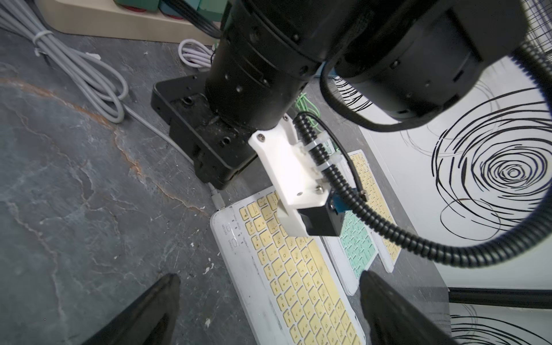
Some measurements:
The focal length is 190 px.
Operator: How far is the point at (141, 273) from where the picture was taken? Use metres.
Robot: 0.15 metres
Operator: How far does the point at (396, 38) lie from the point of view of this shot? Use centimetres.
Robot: 9 centimetres
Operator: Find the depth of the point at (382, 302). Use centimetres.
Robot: 8 centimetres
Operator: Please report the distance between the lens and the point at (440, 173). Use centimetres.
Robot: 54 centimetres
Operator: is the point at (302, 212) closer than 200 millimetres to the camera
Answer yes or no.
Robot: yes
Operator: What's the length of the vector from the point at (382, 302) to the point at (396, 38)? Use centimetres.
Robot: 11 centimetres
